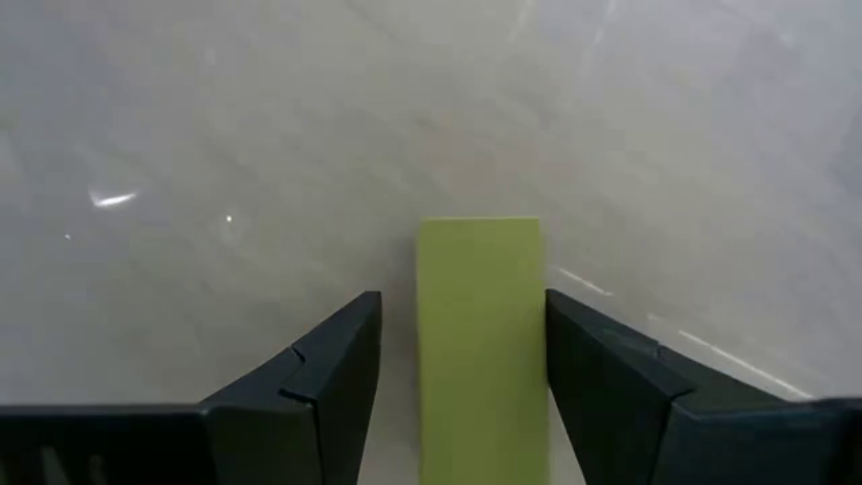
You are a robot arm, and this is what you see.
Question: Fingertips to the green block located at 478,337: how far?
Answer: Approximately 1.1 centimeters.

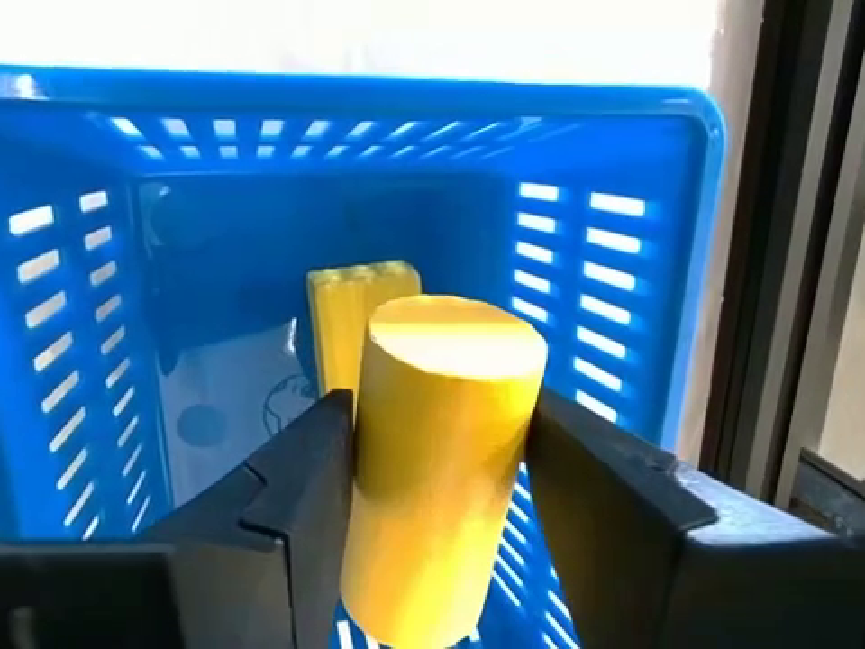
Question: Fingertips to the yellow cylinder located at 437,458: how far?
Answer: Approximately 2.1 centimeters.

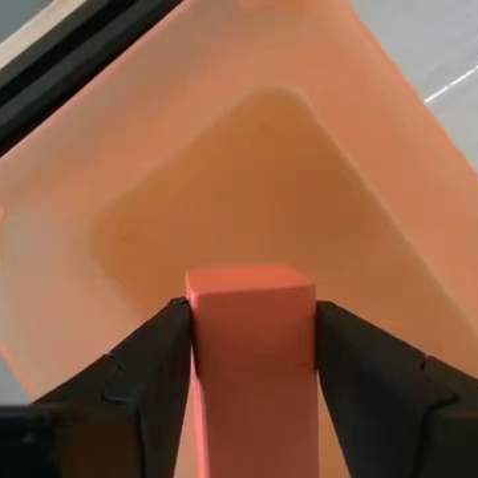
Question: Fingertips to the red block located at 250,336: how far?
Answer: Approximately 1.3 centimeters.

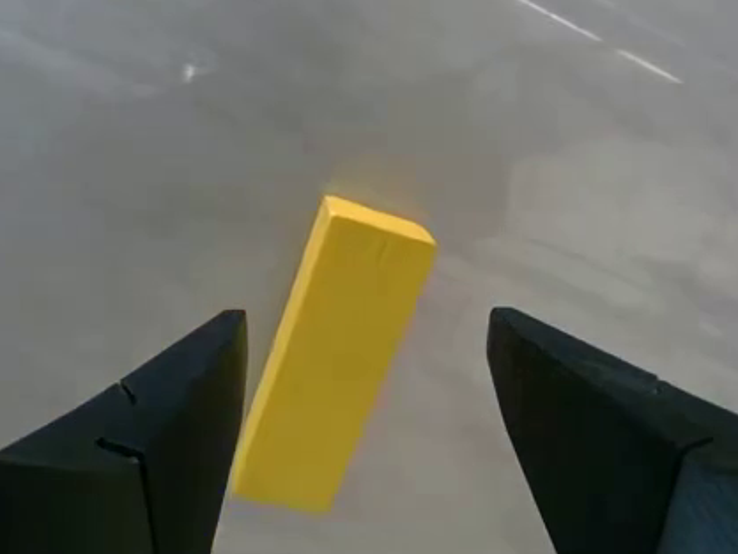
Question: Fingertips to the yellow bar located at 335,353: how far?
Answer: Approximately 1.7 centimeters.

